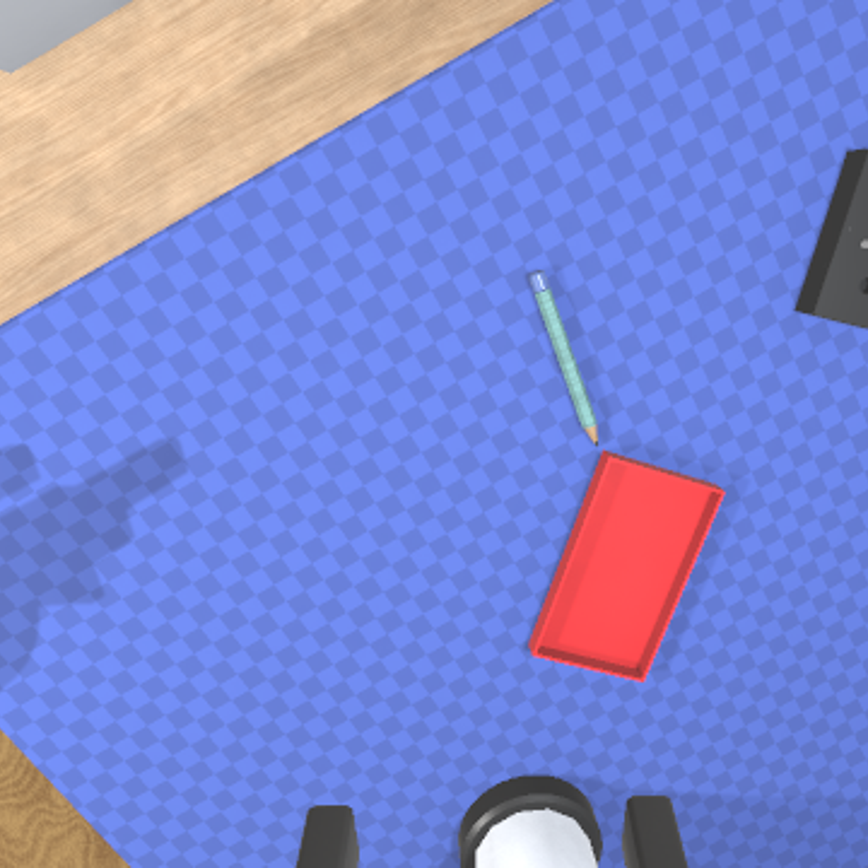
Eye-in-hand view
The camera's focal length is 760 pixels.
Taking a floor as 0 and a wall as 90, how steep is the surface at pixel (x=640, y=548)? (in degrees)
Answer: 0 deg.
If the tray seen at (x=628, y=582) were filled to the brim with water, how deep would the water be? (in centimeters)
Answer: 1.1 centimetres.
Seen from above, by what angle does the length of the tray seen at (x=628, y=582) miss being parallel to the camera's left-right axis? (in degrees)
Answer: 72 deg.
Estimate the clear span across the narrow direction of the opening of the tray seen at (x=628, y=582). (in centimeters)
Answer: 6.8 centimetres.
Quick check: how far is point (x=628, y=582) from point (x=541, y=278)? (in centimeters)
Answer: 18.6 centimetres.
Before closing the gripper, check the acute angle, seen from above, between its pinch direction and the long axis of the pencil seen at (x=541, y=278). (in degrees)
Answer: 70 deg.
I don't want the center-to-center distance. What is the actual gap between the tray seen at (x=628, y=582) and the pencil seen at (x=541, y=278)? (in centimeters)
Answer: 0.6 centimetres.
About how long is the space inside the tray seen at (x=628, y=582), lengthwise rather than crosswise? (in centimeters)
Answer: 12.3 centimetres.
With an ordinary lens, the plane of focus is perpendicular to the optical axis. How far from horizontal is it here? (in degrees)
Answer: 16 deg.
